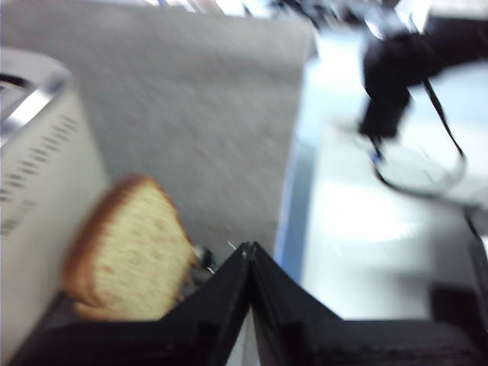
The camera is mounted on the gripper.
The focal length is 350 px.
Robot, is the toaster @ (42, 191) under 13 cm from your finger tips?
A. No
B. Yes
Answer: A
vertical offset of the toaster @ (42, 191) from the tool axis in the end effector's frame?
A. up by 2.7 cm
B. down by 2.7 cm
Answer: B
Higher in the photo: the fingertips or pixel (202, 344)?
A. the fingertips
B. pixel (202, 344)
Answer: A
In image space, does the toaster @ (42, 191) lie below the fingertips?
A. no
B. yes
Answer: A
